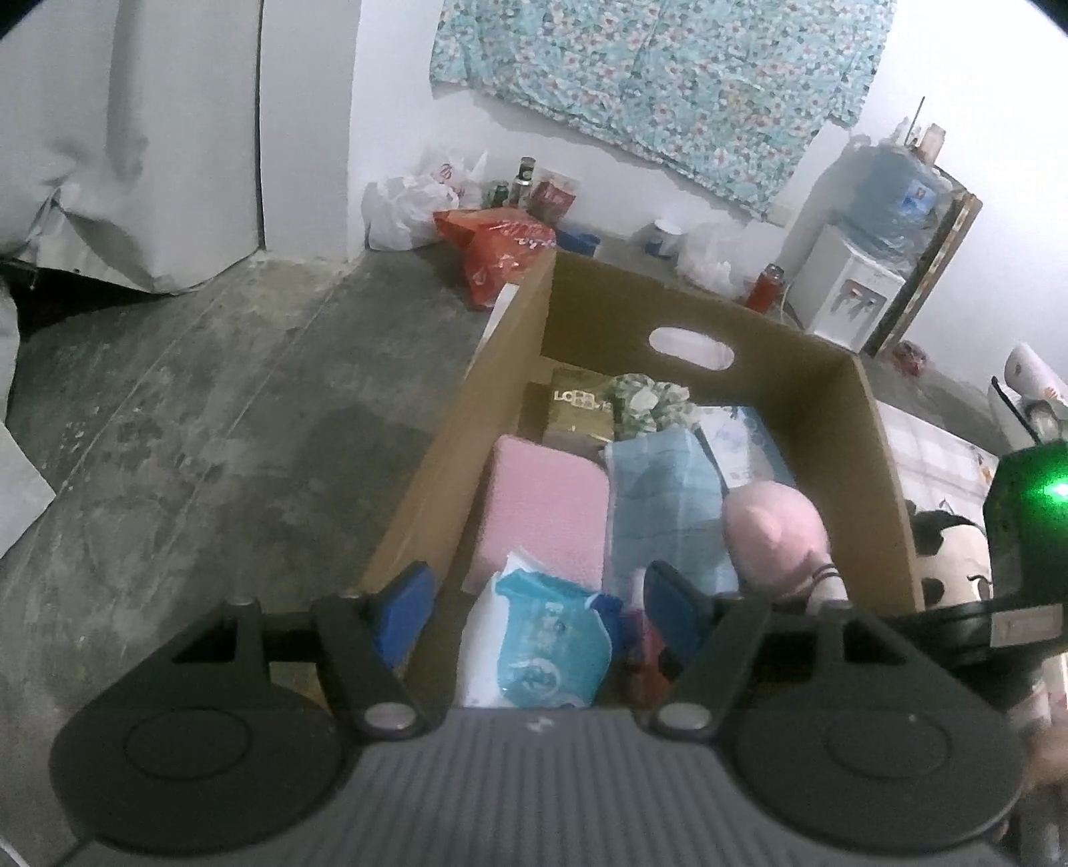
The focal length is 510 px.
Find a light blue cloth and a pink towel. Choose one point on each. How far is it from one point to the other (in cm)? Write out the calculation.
Light blue cloth: at (665, 513), depth ≈ 32.8 cm
Pink towel: at (547, 498), depth ≈ 34.3 cm
Difference across the image ≈ 8.0 cm
Depth difference = 34.3 - 32.8 = 1.5 cm
Straight-line distance = √(difference across the image² + depth difference²) = √(8.0² + 1.5²) = 8.1 cm
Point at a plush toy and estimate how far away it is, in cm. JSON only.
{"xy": [773, 528], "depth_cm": 28.7}
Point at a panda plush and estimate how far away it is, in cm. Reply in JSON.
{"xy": [951, 546], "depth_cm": 28.3}
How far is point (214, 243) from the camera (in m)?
0.991
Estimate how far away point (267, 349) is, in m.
0.960
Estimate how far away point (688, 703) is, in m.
0.065
